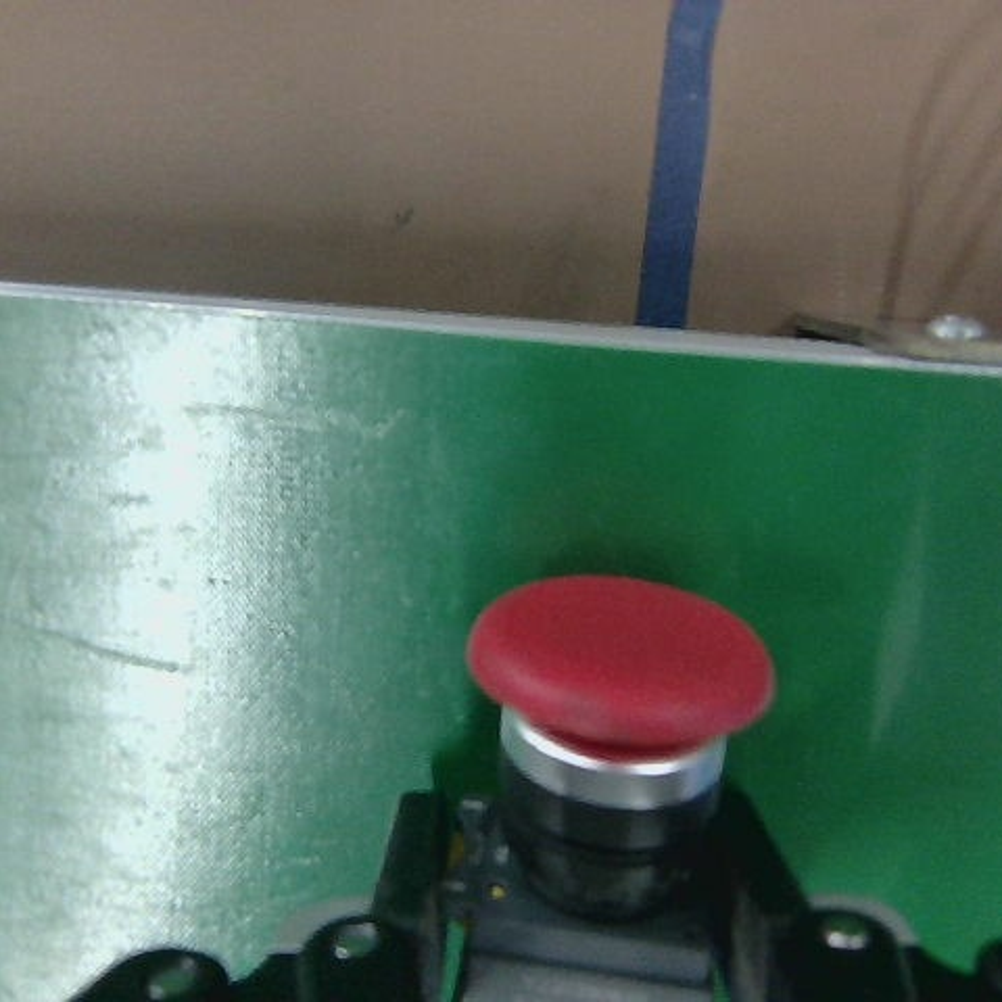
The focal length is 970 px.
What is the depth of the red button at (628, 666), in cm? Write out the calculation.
Real span ≈ 3.9 cm
Endpoints: (472, 666), (771, 666)
Span in the image = 771 - 472 = 299 px
Distance from the camera = focal length × real span / span in the image = 970 × 3.9 / 299 = 12.7 cm
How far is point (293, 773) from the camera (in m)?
0.16
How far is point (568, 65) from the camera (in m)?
0.19
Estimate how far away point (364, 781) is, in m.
0.16
